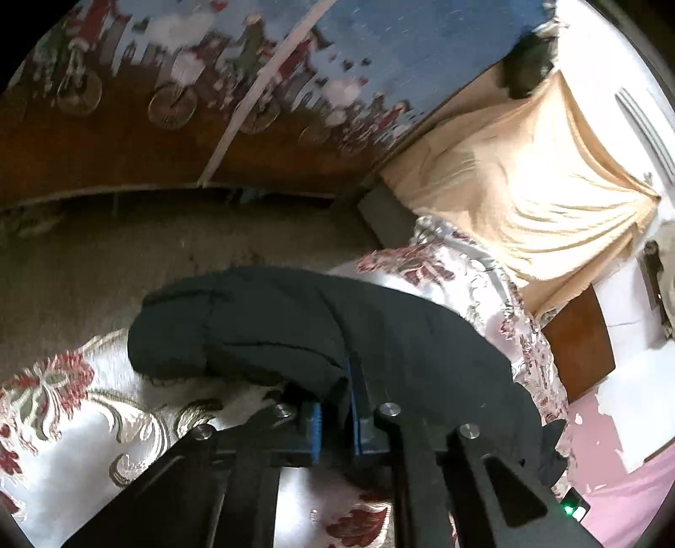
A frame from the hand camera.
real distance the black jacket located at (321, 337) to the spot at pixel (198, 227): 67 cm
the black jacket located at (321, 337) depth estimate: 13 cm
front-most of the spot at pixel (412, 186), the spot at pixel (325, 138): the spot at pixel (325, 138)
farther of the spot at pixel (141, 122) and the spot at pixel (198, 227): the spot at pixel (198, 227)
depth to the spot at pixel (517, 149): 84 cm
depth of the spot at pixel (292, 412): 8 cm
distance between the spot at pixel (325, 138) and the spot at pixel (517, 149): 95 cm
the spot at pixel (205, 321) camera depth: 11 cm
